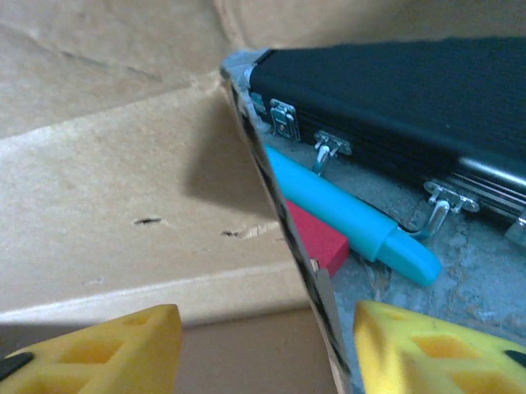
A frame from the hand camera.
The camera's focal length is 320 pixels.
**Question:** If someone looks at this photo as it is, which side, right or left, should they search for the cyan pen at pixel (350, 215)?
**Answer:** right

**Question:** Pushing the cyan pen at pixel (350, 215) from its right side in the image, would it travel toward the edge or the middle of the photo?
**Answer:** the middle

